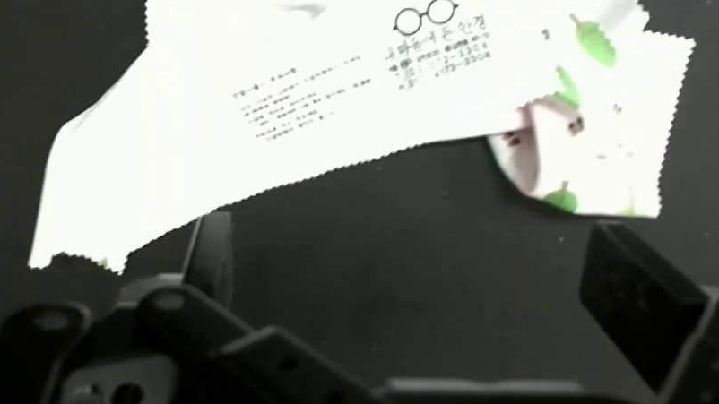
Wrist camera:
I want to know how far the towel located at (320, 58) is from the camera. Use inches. Roughly 10.0 in from the viewpoint.
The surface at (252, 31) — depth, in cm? 25.0 cm, roughly.
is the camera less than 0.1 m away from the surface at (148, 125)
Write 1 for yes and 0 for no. 0
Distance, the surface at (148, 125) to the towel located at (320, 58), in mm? ~76 mm
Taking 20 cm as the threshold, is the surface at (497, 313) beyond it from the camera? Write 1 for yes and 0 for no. 1
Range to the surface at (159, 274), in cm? About 28.1 cm.
